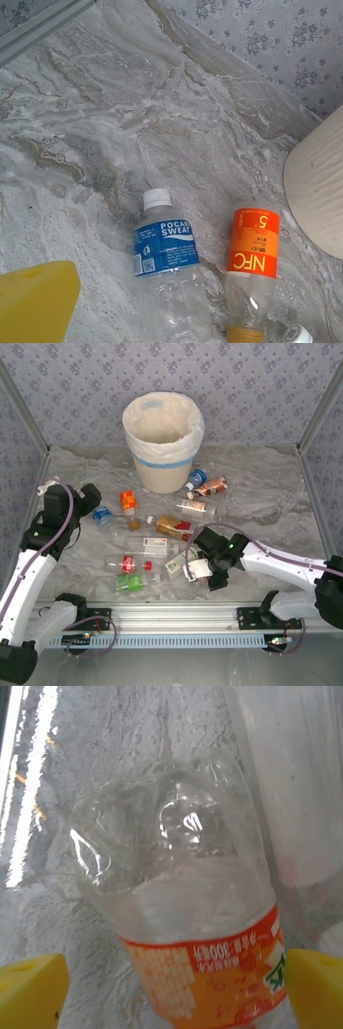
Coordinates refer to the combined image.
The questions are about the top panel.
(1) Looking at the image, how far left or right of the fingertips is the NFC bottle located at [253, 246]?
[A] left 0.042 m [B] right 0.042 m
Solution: B
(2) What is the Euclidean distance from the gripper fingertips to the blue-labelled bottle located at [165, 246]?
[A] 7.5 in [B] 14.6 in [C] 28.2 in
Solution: A
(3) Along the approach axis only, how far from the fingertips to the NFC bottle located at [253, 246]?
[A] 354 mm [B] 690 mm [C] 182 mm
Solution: C
